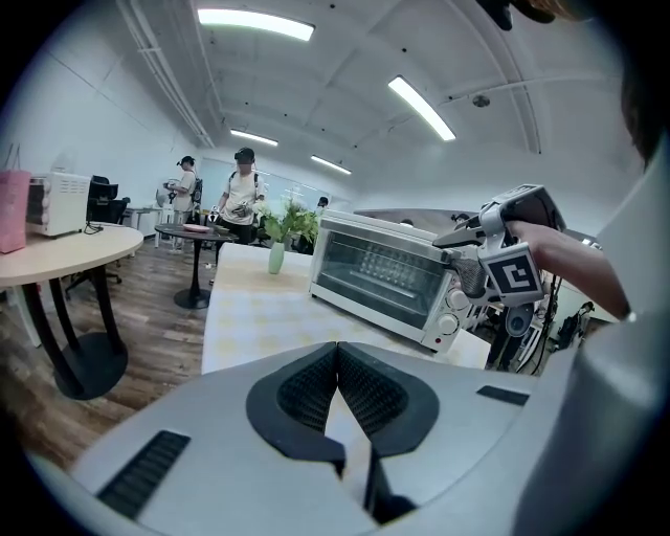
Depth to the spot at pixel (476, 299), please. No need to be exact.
0.18 m
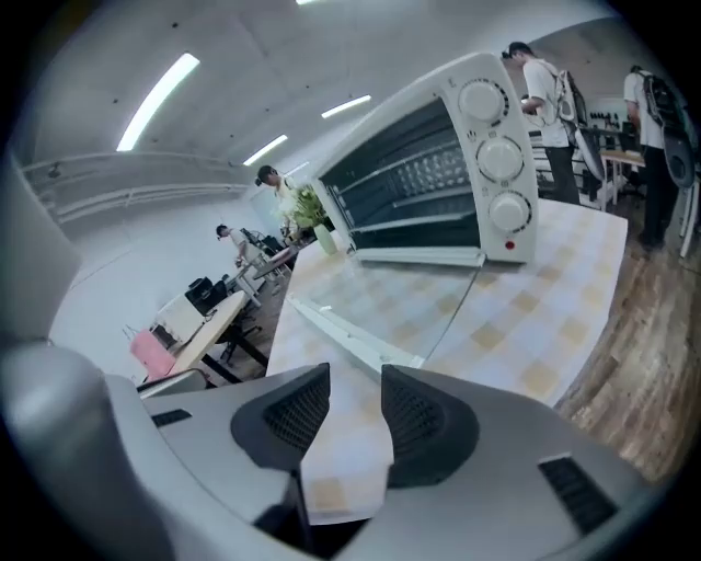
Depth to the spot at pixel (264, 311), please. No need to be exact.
2.87 m
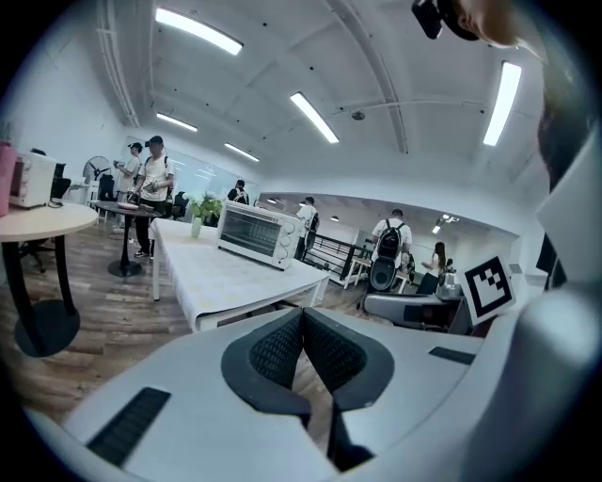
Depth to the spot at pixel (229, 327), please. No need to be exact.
0.07 m
